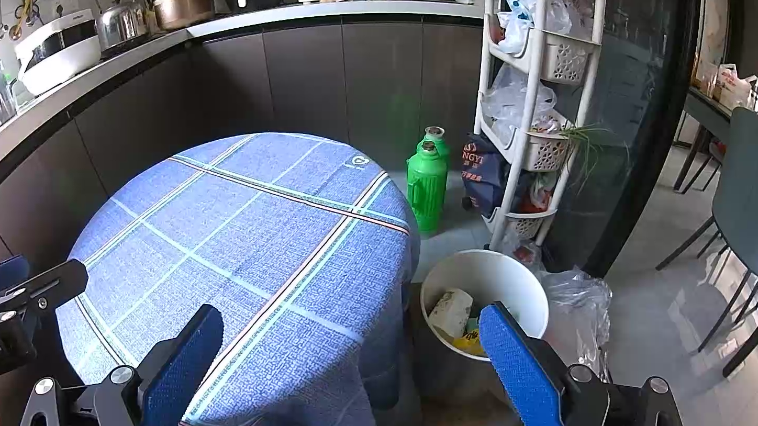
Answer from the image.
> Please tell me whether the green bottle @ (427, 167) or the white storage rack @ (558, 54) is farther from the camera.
green bottle
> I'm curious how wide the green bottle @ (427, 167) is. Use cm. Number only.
13.2
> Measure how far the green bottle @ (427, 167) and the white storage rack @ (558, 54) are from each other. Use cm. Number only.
54.7
